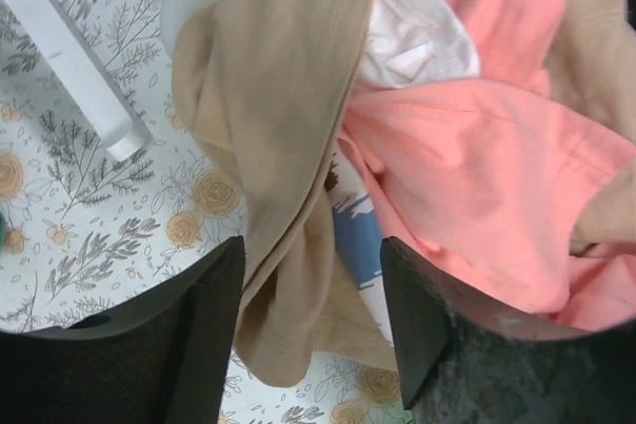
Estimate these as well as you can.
Input: Tell me whether the tan garment at (x=269, y=95) is left or right of the end effector.
Output: Left
Input: Find the left/right offset of the salmon t-shirt at (x=480, y=179) relative to the tips of the gripper. I need it in centimetres.
Output: Right: 7.8 cm
